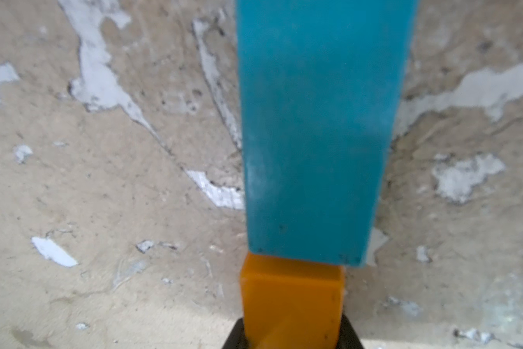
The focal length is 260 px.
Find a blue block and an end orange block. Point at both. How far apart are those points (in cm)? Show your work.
Blue block: at (317, 110), depth ≈ 4.9 cm
End orange block: at (292, 296), depth ≈ 7.2 cm
Difference across the image ≈ 4.2 cm
Depth difference = 7.2 - 4.9 = 2.3 cm
Straight-line distance = √(difference across the image² + depth difference²) = √(4.2² + 2.3²) = 4.8 cm
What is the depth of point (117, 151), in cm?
7.7
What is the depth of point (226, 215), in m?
0.081
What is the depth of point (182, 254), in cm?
9.2
